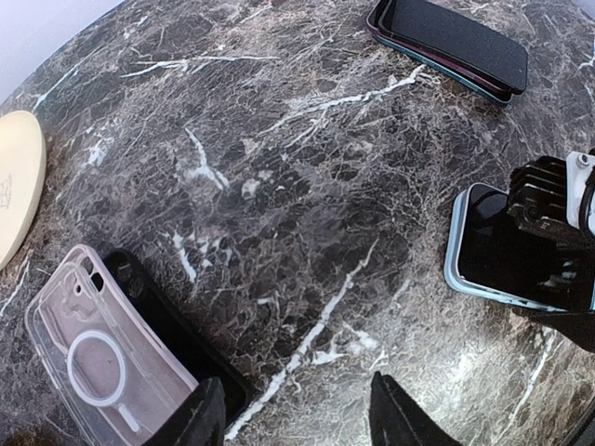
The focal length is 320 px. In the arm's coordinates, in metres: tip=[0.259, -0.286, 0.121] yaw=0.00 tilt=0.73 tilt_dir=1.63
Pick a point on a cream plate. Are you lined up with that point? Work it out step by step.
Cream plate: at (21, 137)
Going straight down, the gripper lands at: (305, 357)
Error right in the picture ≈ -0.310 m
Error up in the picture ≈ 0.200 m
Picture right, in the arm's axes = (cos(yaw), sin(yaw)) = (cos(0.00), sin(0.00)) = (1.000, 0.000)
Picture up, in the arm's axes = (-sin(yaw), cos(yaw)) = (0.000, 1.000)
Move = error right × picture right + error up × picture up = -0.310 × (1.000, 0.000) + 0.200 × (0.000, 1.000) = (-0.310, 0.200) m
Target = tip + move = (0.259, -0.286) + (-0.310, 0.200) = (-0.051, -0.086) m
Distance to move = √((-0.310)² + 0.200²) = 0.369 m
Lined up (within 0.02 m)? 0.369 ≥ 0.02, so no
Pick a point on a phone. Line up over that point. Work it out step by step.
Phone: at (498, 262)
Going straight down, the gripper lands at: (305, 357)
Error right in the picture ≈ 0.134 m
Error up in the picture ≈ 0.052 m
Picture right, in the arm's axes = (cos(yaw), sin(yaw)) = (cos(0.00), sin(0.00)) = (1.000, 0.000)
Picture up, in the arm's axes = (-sin(yaw), cos(yaw)) = (0.000, 1.000)
Move = error right × picture right + error up × picture up = 0.134 × (1.000, 0.000) + 0.052 × (0.000, 1.000) = (0.134, 0.052) m
Target = tip + move = (0.259, -0.286) + (0.134, 0.052) = (0.393, -0.234) m
Distance to move = √(0.134² + 0.052²) = 0.144 m
Lined up already (within 0.02 m)? 0.144 ≥ 0.02, so no
